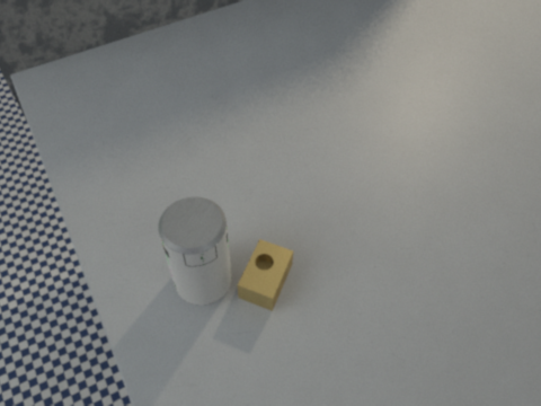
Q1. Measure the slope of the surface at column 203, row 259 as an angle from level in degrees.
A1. 90

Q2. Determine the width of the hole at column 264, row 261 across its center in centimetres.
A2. 2.1

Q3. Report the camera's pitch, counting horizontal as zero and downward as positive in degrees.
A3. 54

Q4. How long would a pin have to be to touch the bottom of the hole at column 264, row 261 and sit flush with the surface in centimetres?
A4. 1.6

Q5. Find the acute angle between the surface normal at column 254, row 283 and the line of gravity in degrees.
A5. 1

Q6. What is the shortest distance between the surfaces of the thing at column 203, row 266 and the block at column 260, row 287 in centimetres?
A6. 1.3

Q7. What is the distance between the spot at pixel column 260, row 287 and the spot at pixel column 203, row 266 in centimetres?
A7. 8.1

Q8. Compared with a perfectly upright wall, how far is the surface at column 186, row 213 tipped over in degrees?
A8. 90

